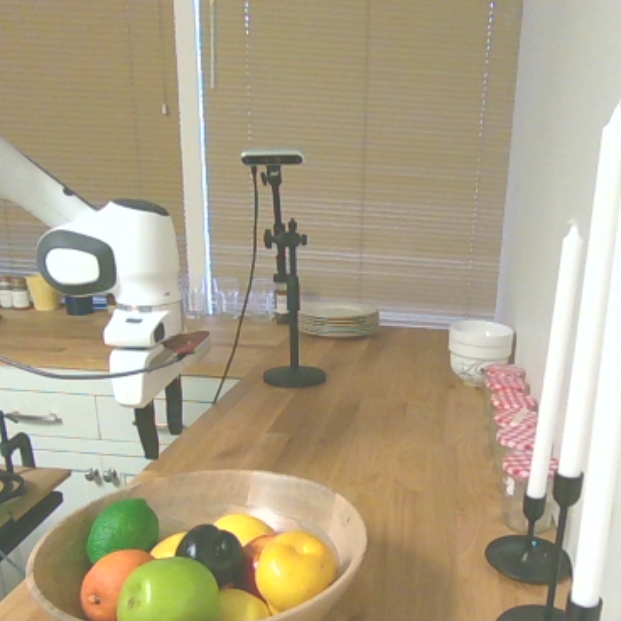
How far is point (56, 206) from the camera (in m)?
0.938
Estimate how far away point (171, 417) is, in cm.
101.9
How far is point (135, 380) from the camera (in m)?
0.850
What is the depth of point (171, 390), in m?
1.002
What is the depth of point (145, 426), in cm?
91.9
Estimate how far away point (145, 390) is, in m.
0.874
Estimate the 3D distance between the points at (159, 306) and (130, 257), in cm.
7.1
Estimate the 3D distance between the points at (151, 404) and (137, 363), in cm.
8.2
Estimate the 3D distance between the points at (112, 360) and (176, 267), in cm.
15.0
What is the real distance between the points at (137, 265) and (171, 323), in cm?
8.6
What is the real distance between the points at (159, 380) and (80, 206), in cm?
28.1
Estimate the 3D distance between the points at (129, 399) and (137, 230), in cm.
21.5
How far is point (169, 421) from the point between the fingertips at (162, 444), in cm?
4.6
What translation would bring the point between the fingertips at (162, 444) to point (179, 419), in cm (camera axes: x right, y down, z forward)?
1.5, -3.7, 3.1
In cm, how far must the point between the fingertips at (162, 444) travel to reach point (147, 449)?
5.1
